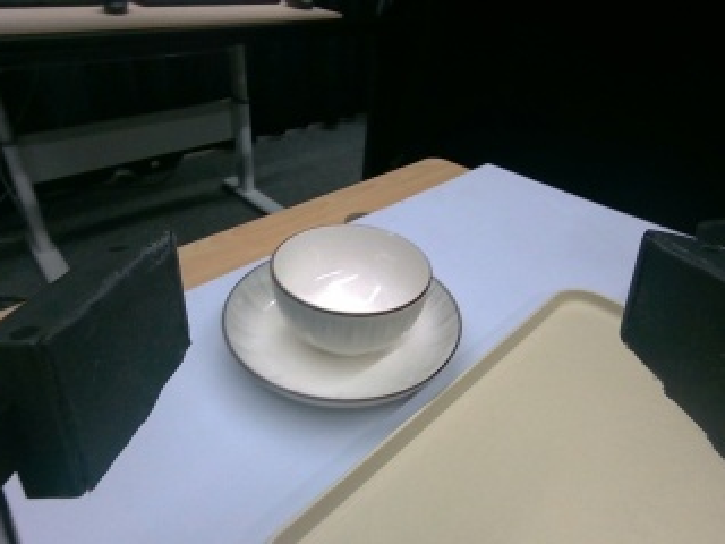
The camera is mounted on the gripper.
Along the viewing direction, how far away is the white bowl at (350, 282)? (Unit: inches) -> 15.2 in.
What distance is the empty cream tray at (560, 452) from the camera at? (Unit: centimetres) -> 31.4 cm.
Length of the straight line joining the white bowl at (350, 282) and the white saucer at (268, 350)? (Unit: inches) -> 3.2 in.
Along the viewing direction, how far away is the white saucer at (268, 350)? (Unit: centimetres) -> 37.0 cm.
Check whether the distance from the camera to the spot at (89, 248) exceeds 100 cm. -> Yes.
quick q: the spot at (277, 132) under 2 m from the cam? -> No.
